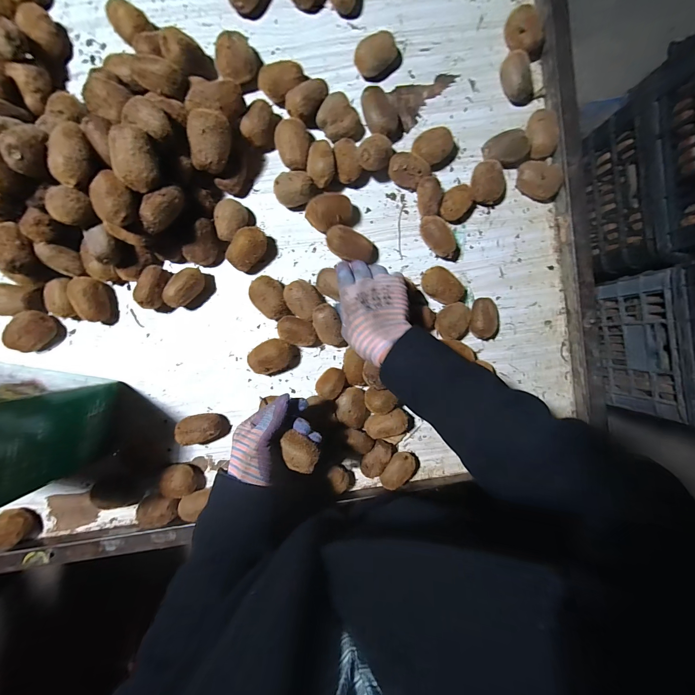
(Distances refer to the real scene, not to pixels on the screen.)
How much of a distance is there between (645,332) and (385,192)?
0.65 meters

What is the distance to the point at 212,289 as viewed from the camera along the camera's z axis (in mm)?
501

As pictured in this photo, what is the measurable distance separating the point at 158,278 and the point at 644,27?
188.3 centimetres

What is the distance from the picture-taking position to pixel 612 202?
672 millimetres

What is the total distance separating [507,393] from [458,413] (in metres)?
0.06

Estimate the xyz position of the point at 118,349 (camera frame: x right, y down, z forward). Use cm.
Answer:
(-36.3, 0.4, 49.6)

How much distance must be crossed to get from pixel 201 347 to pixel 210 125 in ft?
1.01

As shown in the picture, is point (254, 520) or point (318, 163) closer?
point (254, 520)

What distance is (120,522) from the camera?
0.51 metres

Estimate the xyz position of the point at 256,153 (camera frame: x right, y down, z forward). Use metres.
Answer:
(-0.140, -0.299, 0.482)

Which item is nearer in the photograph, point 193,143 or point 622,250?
point 193,143

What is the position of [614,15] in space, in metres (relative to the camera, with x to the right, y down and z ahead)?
(1.030, -1.279, 1.206)

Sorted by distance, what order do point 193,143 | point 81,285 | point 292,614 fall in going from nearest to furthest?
point 292,614 → point 193,143 → point 81,285

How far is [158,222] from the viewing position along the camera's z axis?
399mm

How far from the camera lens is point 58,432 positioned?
390mm

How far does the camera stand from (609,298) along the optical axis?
2.481 feet

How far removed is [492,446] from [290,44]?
0.64m

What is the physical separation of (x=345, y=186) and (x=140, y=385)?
45.2cm

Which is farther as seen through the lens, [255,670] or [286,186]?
[286,186]

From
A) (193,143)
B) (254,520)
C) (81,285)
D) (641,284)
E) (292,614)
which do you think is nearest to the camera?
(292,614)

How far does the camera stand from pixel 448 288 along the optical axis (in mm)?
473

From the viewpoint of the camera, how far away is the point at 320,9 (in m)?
0.48

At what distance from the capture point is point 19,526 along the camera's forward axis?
1.573 feet
